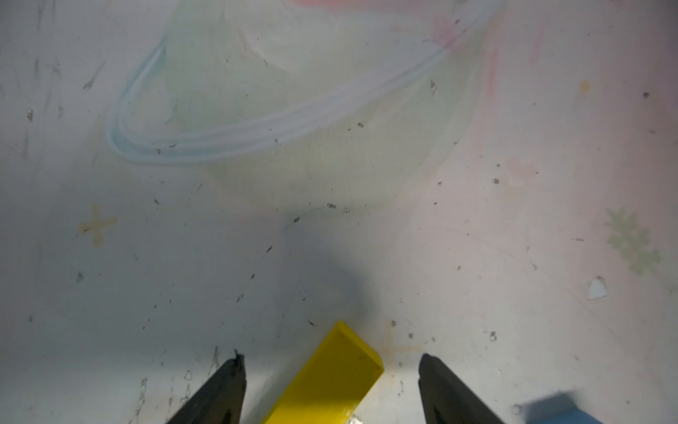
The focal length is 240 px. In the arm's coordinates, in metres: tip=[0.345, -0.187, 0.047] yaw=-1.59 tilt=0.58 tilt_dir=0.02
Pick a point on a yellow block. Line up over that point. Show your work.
Yellow block: pixel (321, 398)
Spot straight below the gripper: (333, 337)
Offset right in the image: about -0.006 m
Offset up in the image: about -0.027 m
Image right, in the arm's axes = (cos(yaw), sin(yaw)) = (cos(-1.59), sin(-1.59)) = (-0.019, -1.000)
Image up, in the arm's axes = (-sin(yaw), cos(yaw)) = (1.000, -0.019)
Move = offset right * image right + offset up * image up = -0.006 * (-0.019, -1.000) + (-0.027) * (1.000, -0.019) = (-0.027, 0.007) m
Goal = tip + move = (0.345, -0.187) + (-0.027, 0.007) = (0.318, -0.180) m
Length of the move = sqrt((-0.027)^2 + 0.007^2) = 0.028 m
Lined up to begin with (within 0.02 m)? 0.028 >= 0.02, so no
